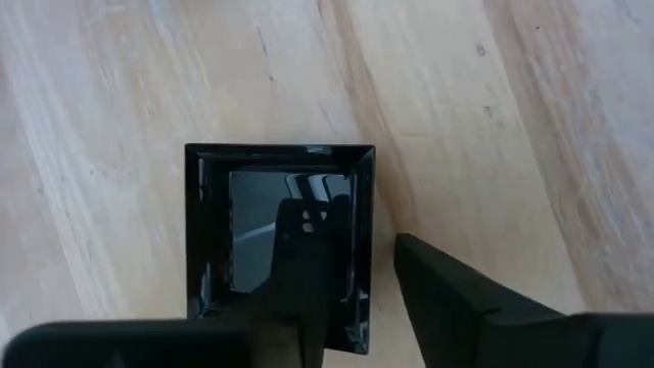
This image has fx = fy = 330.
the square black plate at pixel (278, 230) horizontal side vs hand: left
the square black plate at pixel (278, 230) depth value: 10.4 cm
